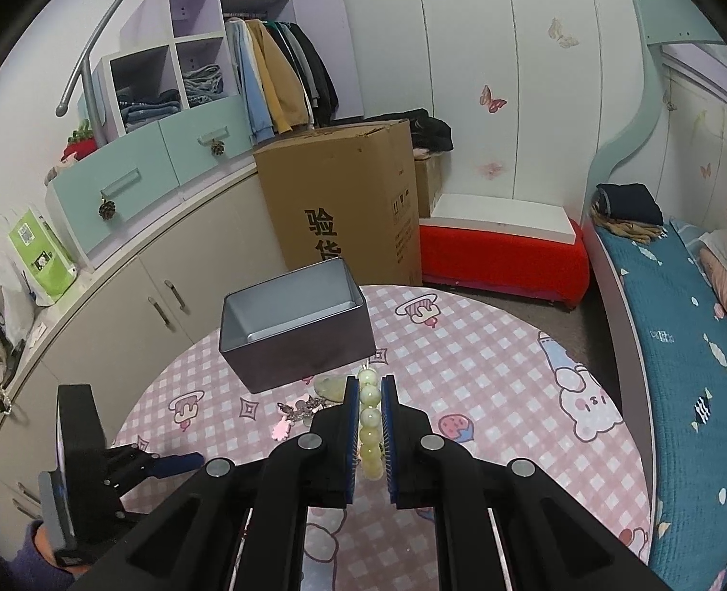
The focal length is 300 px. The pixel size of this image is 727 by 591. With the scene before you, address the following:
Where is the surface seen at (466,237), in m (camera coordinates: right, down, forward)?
(0.424, -0.245, 1.161)

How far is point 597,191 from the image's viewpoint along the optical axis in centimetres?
95.6

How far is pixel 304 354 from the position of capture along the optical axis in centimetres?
27.6

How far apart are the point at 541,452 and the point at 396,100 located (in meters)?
1.486

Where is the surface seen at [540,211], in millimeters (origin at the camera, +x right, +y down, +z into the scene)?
(824, -406, 1170)

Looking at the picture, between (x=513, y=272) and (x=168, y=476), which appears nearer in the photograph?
(x=168, y=476)

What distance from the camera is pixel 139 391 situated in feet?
2.054

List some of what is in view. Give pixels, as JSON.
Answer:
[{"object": "grey tin box", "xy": [293, 325]}, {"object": "yellow-green bead bracelet", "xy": [370, 423]}]

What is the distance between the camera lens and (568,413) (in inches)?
8.10

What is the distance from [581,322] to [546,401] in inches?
48.25

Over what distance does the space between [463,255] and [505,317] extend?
972 mm

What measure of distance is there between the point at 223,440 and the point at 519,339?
324 mm

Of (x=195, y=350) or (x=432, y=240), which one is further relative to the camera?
(x=432, y=240)

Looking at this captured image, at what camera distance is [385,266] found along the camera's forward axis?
0.976m

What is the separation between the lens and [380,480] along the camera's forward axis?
0.201 metres

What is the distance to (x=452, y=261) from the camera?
1.269 meters

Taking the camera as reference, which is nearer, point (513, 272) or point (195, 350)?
point (195, 350)

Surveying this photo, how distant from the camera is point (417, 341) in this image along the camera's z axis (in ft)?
1.010
